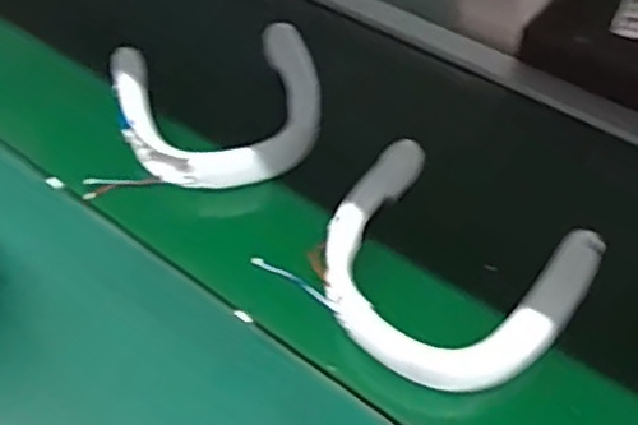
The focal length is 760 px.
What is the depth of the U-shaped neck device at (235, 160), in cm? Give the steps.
Edges: (118, 104), (321, 104)
Actual size ≈ 20.9 cm
Size in the image = 321 − 118 = 203 px
Distance = focal length × actual size ÷ size in the image = 760 × 20.9 ÷ 203 = 78.2 cm
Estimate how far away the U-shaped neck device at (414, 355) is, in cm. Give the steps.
Edges: (329, 219), (558, 334)
Actual size ≈ 21.6 cm
Size in the image = √((558 − 329)² + (334 − 219)²) = 256 px
Distance = focal length × actual size ÷ size in the image = 760 × 21.6 ÷ 256 = 64.1 cm
